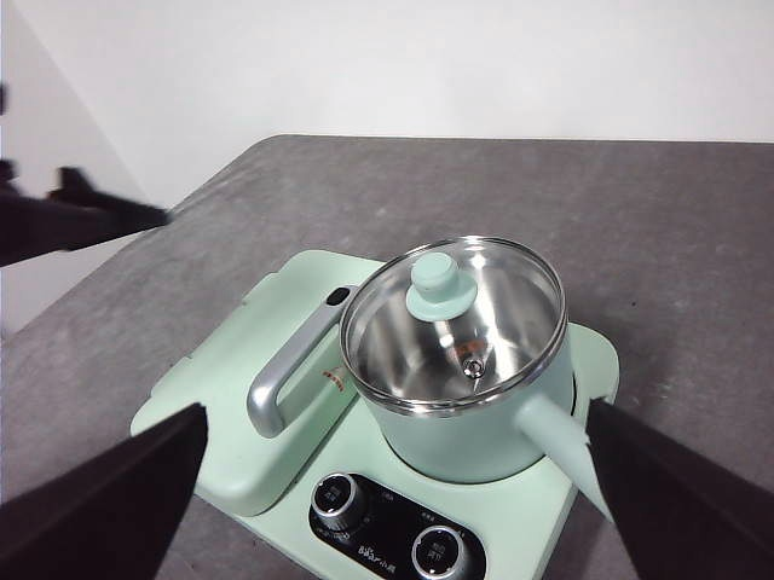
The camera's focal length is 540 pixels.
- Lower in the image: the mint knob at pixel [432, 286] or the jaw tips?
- the jaw tips
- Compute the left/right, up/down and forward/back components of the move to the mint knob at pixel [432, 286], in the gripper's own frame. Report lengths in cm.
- right: 2.2 centimeters; down: 5.2 centimeters; forward: 21.8 centimeters
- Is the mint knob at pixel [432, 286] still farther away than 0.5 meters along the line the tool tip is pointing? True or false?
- false
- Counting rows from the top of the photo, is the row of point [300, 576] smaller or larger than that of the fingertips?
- larger
